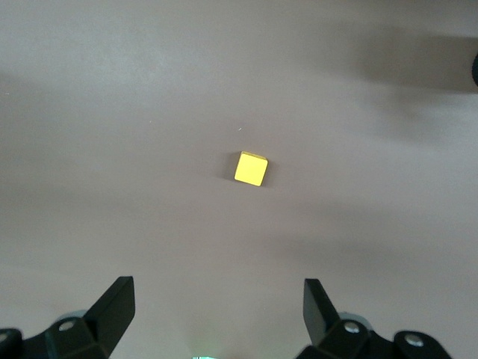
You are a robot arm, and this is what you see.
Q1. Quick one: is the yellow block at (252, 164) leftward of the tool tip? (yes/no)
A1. No

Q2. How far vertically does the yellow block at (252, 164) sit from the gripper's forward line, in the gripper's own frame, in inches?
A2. Up 2 inches

